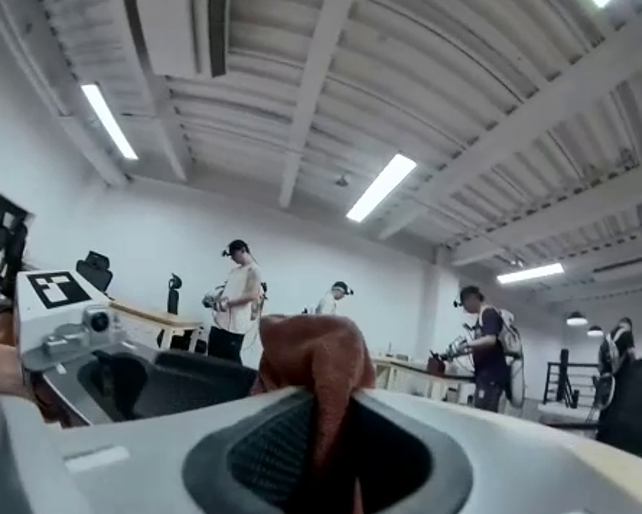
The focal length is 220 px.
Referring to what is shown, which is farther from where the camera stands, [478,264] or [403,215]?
[478,264]

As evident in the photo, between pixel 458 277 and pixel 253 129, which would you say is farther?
pixel 458 277

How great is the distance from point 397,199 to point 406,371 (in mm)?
2412

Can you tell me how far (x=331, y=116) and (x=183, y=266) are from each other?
9.247 feet

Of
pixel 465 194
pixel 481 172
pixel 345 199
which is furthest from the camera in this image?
pixel 345 199

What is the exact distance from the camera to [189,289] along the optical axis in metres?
2.92

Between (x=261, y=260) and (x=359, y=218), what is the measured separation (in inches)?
62.82

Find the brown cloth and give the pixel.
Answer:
(313,376)

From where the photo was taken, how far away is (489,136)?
1674 mm

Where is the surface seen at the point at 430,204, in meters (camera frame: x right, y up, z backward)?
(1.416, 0.712, -2.634)

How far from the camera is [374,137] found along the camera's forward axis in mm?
2257

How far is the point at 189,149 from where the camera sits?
3.00m

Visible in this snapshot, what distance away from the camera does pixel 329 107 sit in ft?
6.69

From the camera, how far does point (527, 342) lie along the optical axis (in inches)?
149.95

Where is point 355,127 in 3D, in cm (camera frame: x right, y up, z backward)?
(36.0, 141.0, -220.1)

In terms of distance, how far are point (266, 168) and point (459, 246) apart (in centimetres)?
371.4

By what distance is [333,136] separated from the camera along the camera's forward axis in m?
2.38

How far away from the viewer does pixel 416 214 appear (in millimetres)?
2927
